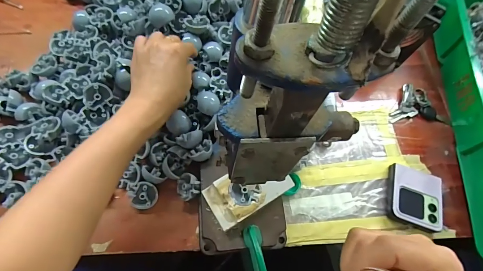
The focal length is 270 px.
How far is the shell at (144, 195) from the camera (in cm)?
36.7
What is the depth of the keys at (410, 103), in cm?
49.8
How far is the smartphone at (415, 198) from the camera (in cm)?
40.8
